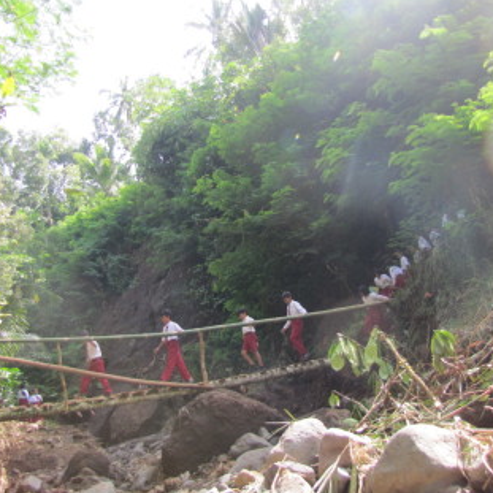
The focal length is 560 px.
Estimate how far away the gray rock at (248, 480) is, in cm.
327.1
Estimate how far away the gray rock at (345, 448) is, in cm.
284.2
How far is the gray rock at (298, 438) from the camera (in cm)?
338.5
